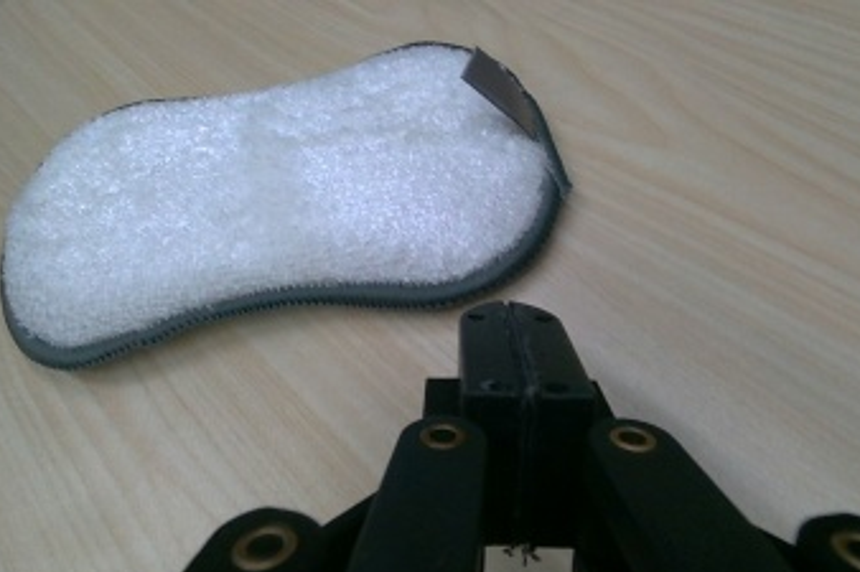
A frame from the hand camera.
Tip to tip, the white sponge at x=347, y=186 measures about 6.5 inches.
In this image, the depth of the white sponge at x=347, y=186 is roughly 6.1 inches.
